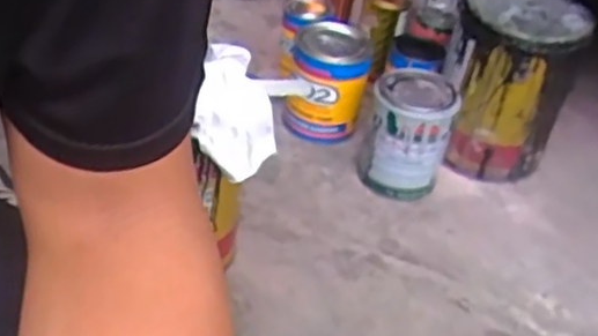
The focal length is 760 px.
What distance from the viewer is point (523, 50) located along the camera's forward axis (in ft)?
2.999

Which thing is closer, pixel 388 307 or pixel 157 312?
pixel 157 312

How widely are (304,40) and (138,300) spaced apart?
0.719 metres

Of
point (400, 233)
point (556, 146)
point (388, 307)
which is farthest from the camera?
point (556, 146)

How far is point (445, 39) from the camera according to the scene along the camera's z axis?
3.432 ft

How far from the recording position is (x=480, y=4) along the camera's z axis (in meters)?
0.965

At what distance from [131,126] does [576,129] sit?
92.3 centimetres

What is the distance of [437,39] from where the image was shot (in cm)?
105.3

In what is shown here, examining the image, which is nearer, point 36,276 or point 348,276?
point 36,276

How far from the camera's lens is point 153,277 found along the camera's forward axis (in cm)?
31.6

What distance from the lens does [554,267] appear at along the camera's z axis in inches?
36.13

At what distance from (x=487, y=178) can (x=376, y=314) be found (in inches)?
12.06

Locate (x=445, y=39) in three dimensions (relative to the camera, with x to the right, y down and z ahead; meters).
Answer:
(0.199, -0.174, 1.046)

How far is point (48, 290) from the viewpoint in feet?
1.059

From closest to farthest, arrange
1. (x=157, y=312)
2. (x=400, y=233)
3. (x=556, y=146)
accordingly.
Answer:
(x=157, y=312)
(x=400, y=233)
(x=556, y=146)

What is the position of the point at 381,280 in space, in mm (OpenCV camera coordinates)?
(92, 126, 865)

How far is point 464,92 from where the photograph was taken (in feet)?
3.187

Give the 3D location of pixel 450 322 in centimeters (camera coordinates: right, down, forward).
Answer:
(16.3, 16.7, 83.1)

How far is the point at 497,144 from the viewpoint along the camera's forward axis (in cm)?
99.2

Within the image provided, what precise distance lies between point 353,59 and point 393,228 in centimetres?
23.0

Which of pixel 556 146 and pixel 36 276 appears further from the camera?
pixel 556 146

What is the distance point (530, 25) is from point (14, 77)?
2.647 ft
